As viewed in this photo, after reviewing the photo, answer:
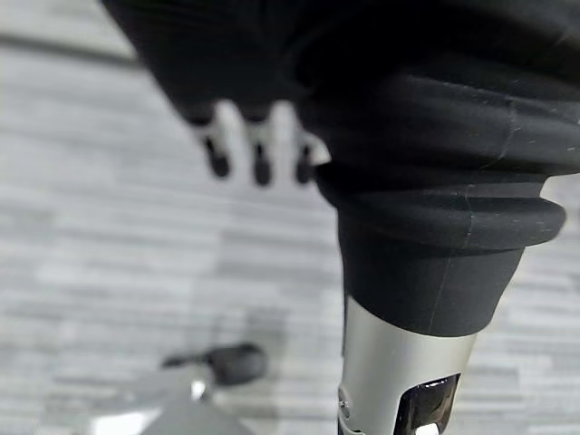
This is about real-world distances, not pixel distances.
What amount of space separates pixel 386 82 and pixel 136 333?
65.2 cm

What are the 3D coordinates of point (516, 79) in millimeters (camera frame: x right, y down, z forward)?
(52, -37, 67)

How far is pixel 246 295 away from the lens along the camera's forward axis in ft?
2.038

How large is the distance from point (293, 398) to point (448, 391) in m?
0.545

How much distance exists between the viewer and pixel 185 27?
0.375ft

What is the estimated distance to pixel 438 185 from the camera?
8.1 cm

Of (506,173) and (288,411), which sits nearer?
(506,173)

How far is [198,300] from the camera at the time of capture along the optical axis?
1.984 feet

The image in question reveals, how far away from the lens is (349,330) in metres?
0.123

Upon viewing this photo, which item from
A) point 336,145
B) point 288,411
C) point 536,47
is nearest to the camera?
point 536,47

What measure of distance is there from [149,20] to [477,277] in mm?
155

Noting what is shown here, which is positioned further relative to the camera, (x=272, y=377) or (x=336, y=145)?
(x=272, y=377)

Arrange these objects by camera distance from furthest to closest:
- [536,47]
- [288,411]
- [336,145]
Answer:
1. [288,411]
2. [336,145]
3. [536,47]

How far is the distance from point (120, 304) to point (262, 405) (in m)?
0.352

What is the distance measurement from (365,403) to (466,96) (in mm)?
121

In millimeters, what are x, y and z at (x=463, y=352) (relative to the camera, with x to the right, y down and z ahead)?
(63, 45, 108)

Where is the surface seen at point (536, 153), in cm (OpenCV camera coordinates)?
(6.2, -2.1, 7.4)

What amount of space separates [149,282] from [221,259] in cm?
15.4

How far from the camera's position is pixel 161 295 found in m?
0.597

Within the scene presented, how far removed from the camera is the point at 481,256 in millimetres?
91

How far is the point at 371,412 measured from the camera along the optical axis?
124 mm

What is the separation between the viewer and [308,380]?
59.4 cm
